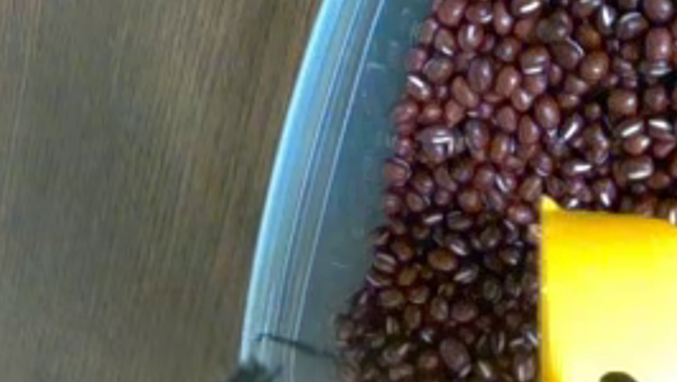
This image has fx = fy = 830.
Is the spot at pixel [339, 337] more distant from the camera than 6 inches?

Yep

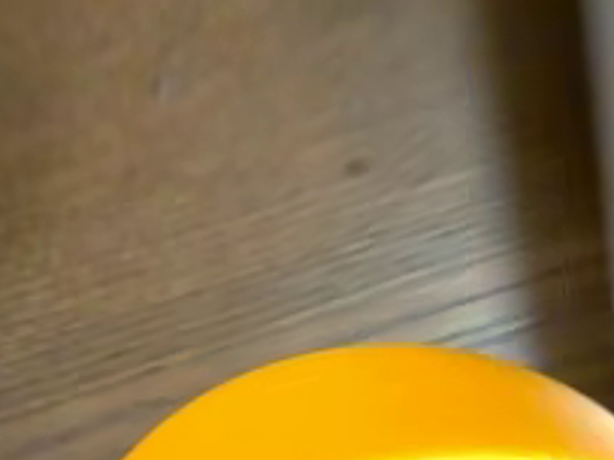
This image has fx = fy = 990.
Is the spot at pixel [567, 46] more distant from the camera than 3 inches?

Yep

